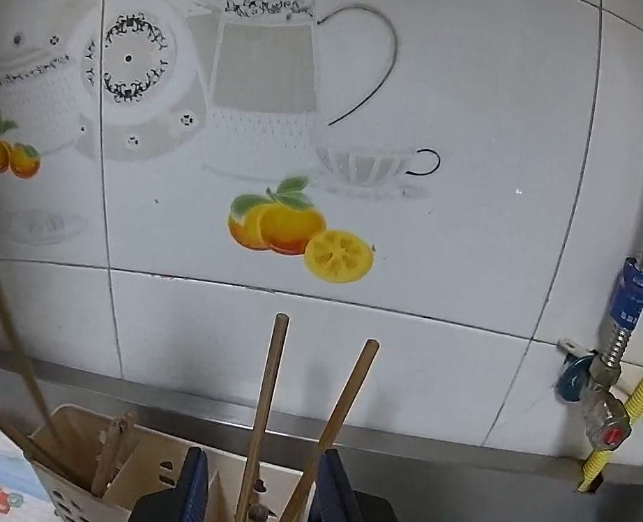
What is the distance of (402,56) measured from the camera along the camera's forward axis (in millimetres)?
243

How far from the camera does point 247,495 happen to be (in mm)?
242

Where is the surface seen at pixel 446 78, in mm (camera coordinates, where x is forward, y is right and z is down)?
(244, 80, -116)

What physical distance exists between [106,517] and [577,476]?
1.302ft

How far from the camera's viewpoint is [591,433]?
0.802 ft

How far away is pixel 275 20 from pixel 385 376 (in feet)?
0.871

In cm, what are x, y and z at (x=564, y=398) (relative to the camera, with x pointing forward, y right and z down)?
(30.5, 20.8, 10.1)

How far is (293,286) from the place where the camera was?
0.305m

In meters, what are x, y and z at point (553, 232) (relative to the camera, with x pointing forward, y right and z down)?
(0.268, 0.161, -0.027)

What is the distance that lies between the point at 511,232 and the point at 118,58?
0.951 ft

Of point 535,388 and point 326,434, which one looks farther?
point 535,388

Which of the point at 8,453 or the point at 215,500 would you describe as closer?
the point at 215,500

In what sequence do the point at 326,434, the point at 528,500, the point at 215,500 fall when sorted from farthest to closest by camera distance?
the point at 528,500
the point at 215,500
the point at 326,434

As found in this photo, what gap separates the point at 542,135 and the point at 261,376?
27.8 cm

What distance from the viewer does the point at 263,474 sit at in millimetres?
253

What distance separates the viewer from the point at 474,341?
0.996 feet

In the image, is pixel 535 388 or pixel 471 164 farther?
pixel 535 388

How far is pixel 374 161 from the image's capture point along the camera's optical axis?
26.8cm

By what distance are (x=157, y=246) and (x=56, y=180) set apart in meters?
0.103

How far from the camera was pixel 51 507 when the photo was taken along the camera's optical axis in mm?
305

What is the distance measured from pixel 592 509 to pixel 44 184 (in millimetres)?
590

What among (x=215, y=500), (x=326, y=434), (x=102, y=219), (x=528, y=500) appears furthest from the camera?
(x=528, y=500)

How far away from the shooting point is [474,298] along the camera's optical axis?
0.292 m
